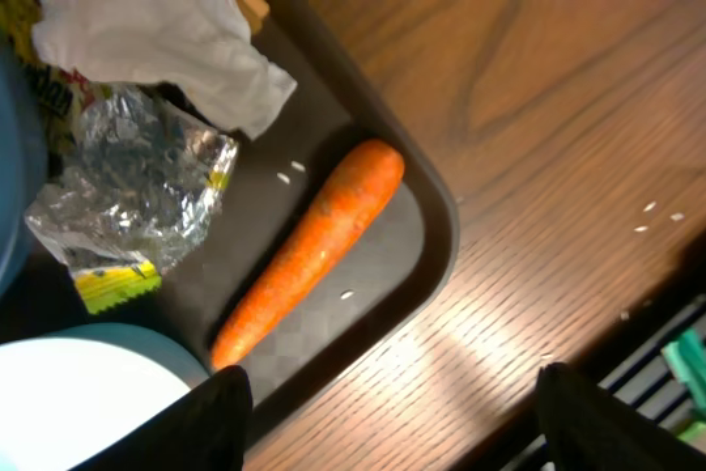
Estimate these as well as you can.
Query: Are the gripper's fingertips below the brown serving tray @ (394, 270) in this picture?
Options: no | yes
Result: yes
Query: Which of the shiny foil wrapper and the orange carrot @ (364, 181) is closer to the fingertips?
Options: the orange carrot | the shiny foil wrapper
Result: the orange carrot
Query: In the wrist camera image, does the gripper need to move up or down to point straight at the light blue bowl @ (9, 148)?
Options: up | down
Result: up
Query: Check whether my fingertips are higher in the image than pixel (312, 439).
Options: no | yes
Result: yes
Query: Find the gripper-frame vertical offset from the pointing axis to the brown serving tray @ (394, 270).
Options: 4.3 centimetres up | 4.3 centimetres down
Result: 4.3 centimetres down
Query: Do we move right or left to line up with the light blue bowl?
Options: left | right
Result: left
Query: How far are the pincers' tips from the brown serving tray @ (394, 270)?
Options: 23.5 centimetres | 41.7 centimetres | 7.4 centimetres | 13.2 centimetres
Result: 13.2 centimetres
